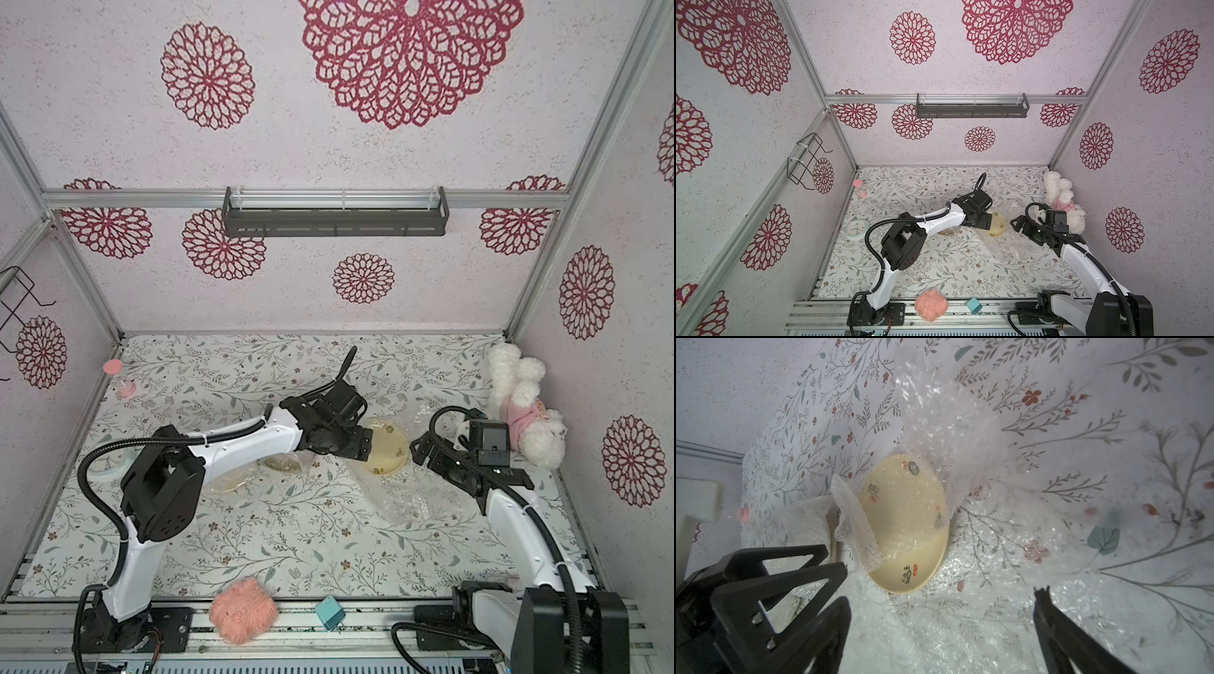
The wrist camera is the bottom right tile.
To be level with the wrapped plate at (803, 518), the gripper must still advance 19cm.
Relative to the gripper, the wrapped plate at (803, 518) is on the left.
